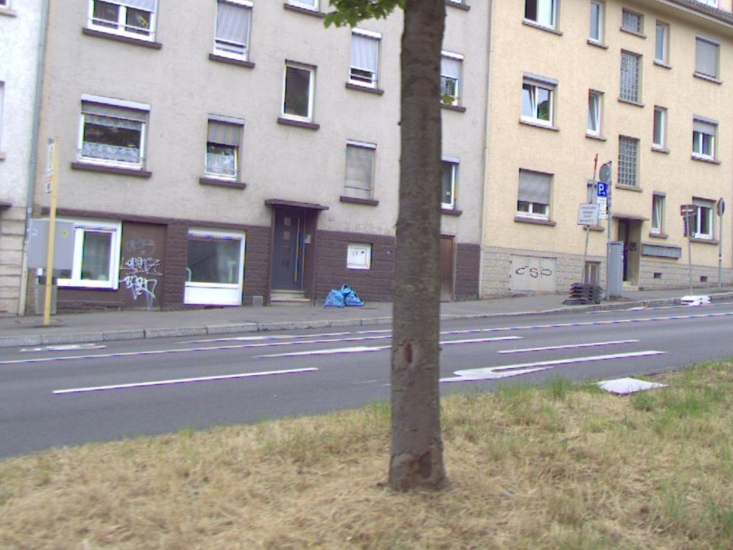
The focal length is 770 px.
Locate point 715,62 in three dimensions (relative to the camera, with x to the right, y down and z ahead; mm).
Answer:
(13661, -8012, 30054)

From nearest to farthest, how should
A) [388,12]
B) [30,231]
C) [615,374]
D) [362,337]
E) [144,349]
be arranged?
[388,12]
[615,374]
[144,349]
[362,337]
[30,231]

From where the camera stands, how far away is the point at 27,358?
10.2 metres

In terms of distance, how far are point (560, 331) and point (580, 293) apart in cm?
919

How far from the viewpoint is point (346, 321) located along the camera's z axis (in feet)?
52.7

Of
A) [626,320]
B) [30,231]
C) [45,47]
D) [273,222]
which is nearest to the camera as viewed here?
[30,231]

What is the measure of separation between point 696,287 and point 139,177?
62.2 feet

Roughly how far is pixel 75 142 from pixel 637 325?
488 inches

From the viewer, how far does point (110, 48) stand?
56.5ft

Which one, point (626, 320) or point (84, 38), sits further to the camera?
point (84, 38)

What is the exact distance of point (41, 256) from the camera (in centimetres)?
1439

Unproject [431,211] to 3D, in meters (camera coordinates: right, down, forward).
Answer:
(0.33, -0.31, 3.86)

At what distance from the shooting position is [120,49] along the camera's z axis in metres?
17.4

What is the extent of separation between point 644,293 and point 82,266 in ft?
53.1

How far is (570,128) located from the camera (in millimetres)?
25582

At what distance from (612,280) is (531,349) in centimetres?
1398

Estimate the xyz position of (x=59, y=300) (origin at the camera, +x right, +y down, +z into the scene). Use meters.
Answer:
(-6.75, 0.53, 16.84)

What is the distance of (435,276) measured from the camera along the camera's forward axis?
3.91 m

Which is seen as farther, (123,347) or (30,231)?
(30,231)

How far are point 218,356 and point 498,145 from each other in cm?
1578

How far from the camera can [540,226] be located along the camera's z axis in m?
25.0

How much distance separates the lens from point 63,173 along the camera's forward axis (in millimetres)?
16794

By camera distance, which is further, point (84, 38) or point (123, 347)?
point (84, 38)
